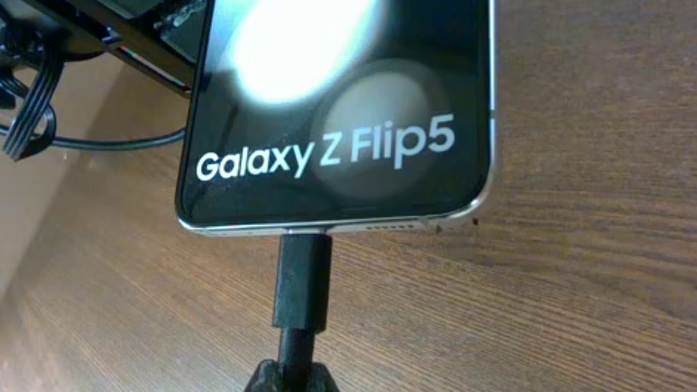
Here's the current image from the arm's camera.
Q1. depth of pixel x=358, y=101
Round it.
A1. 4 inches

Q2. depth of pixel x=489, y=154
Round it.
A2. 3 inches

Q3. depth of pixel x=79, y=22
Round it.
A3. 6 inches

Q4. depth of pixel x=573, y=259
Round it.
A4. 8 inches

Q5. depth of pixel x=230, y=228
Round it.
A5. 4 inches

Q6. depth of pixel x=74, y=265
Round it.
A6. 20 inches

